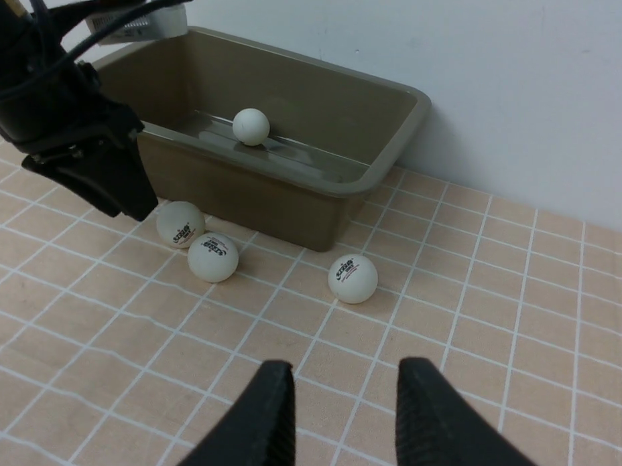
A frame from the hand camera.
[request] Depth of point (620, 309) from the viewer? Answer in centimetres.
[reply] ~52.5 cm
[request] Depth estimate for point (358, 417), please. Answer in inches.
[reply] ~16.1 in
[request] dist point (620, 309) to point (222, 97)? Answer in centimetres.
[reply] ~46.8 cm
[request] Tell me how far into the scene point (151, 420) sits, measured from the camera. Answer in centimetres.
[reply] ~39.1 cm
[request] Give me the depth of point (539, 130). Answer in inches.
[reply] ~23.7 in
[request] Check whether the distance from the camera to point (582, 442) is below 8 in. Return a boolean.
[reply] false
